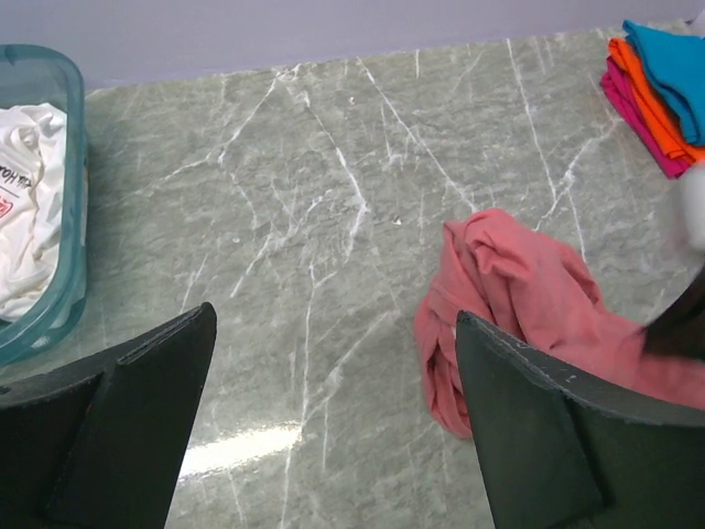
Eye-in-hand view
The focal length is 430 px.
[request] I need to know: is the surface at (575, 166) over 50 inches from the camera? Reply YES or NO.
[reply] NO
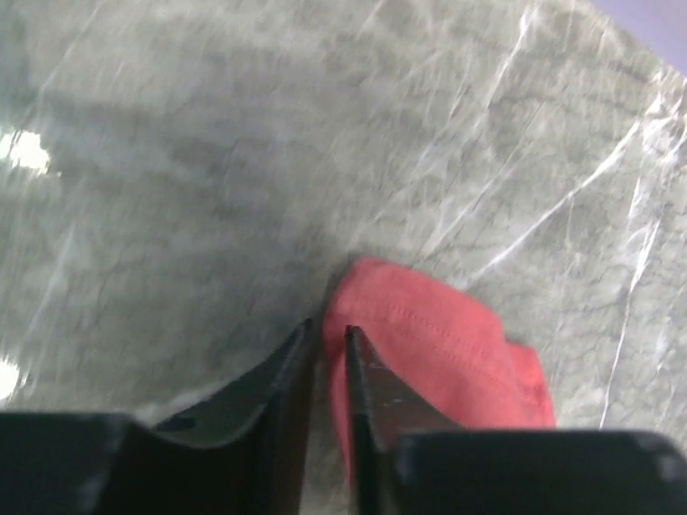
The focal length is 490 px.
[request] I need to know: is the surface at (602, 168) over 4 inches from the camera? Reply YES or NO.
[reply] YES
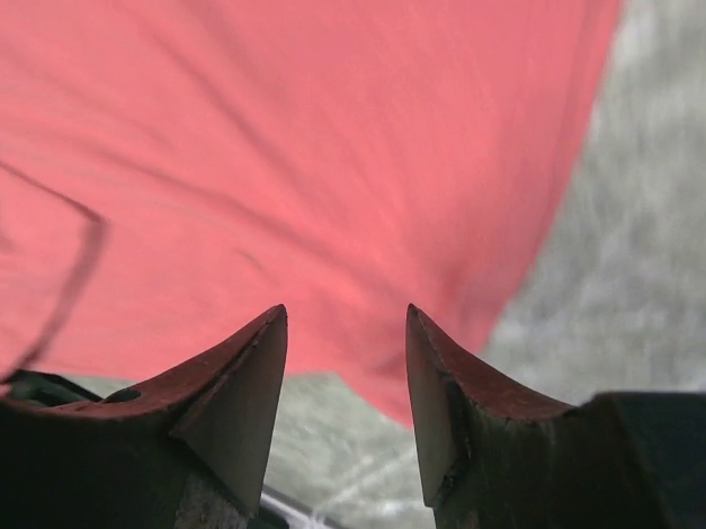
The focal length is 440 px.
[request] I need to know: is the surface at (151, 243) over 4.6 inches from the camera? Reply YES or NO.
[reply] YES
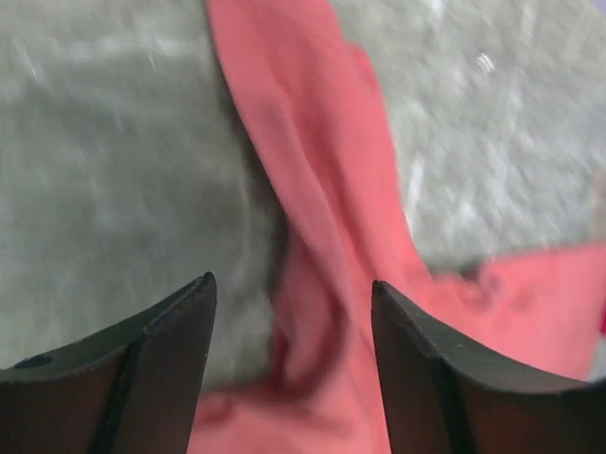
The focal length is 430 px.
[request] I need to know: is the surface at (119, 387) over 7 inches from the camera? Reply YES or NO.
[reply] NO
